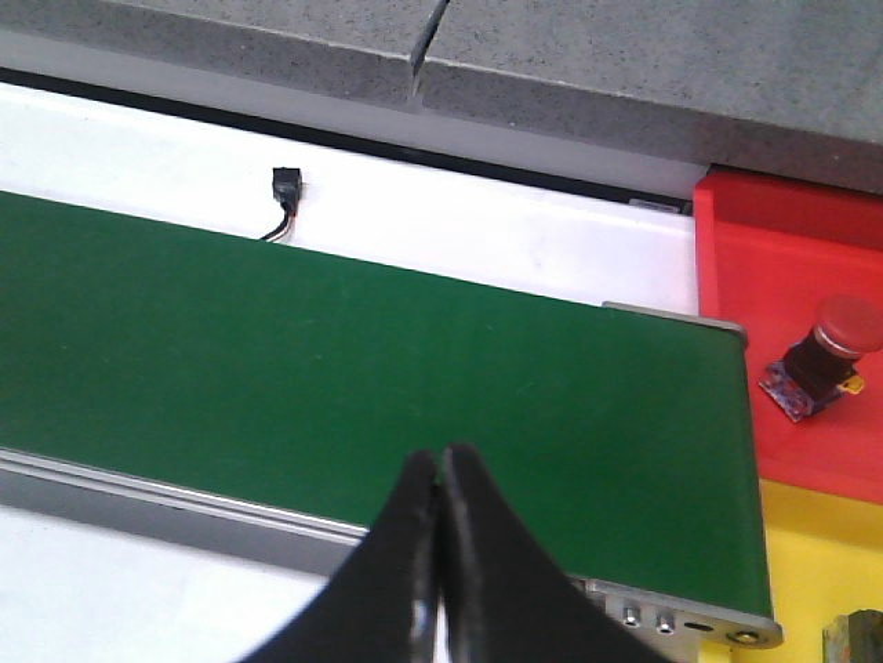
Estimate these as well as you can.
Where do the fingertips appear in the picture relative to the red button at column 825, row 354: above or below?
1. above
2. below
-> 2
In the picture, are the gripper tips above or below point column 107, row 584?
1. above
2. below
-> 1
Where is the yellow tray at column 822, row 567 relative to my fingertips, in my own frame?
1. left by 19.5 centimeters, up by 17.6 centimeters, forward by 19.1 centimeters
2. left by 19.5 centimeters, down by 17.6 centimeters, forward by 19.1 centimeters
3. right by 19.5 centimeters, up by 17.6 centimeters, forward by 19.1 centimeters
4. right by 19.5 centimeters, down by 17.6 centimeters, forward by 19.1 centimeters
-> 4
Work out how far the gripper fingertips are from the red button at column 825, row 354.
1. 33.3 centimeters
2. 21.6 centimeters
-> 1
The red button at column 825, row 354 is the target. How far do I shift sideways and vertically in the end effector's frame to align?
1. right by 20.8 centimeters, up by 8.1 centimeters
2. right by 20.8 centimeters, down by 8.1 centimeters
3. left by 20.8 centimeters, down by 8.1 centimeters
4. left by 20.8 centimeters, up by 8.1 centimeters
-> 2
